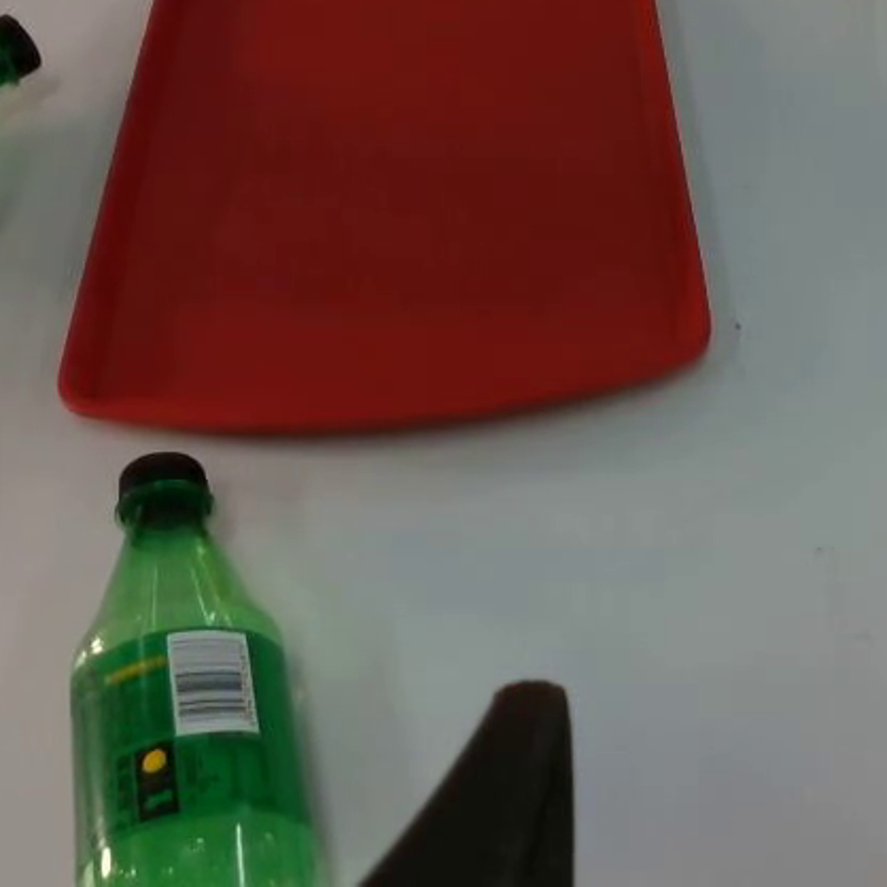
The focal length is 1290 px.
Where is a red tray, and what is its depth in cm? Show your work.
Position in the image: (397, 206)
Endpoints: (105, 196), (671, 108)
Size in the image = sqrt((671 - 105)^2 + (196 - 108)^2) = 573 px
True size: about 26.0 cm
Depth = focal length * true size / size in the image = 1290 * 26.0 / 573 = 58.5 cm
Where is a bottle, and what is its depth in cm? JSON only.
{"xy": [189, 790], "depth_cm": 35.7}
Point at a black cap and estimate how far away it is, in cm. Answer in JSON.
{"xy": [20, 58], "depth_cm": 62.5}
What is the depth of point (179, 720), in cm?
37.0
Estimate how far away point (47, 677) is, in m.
0.44
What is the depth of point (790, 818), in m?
0.40
